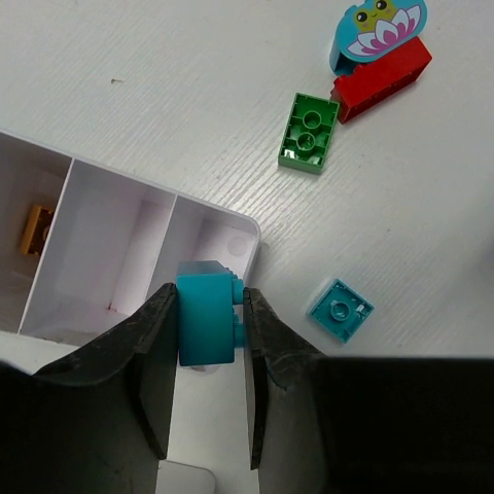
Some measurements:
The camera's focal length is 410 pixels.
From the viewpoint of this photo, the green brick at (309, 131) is 28.5 cm away.
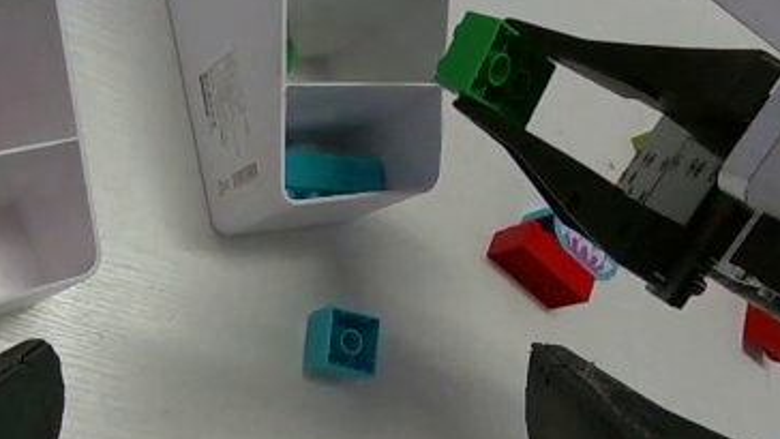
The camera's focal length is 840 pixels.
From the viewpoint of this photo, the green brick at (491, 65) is 33.6 cm away.
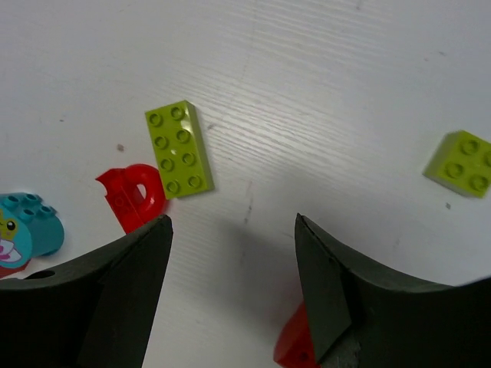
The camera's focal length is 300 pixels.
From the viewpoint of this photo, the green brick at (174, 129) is 20.5 cm away.
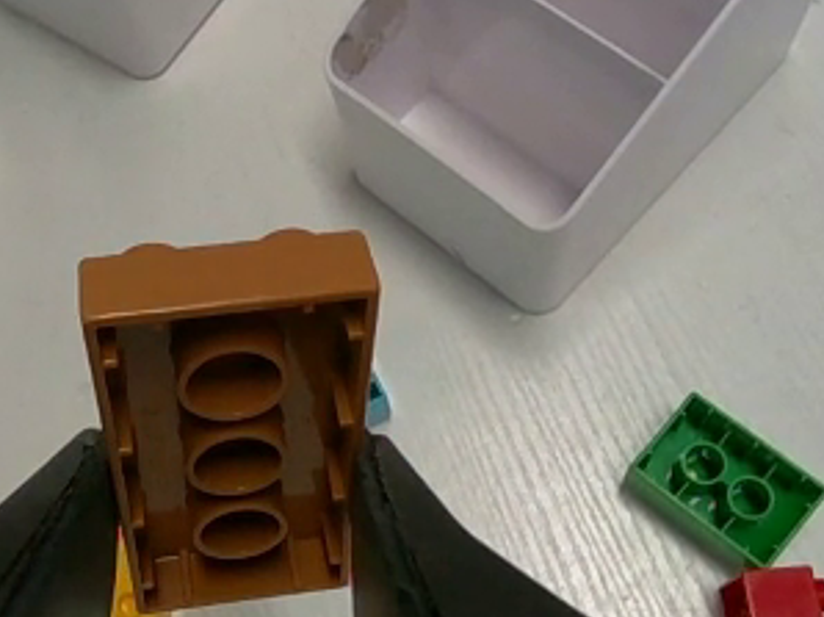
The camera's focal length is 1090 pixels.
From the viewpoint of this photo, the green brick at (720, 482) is 32.4 cm away.
